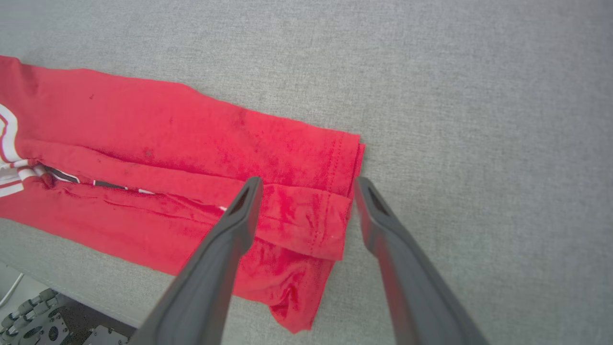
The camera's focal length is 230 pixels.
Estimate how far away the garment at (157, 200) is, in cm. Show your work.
True size ≈ 14.6 cm
Endpoints: (140, 264), (190, 88)
Size in pixels = sqrt((190 - 140)^2 + (264 - 88)^2) = 183 px
Distance = focal length * true size / size in pixels = 230 * 14.6 / 183 = 18.3 cm
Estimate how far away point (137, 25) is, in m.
0.244
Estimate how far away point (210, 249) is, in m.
0.071
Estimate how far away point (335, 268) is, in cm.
16.0
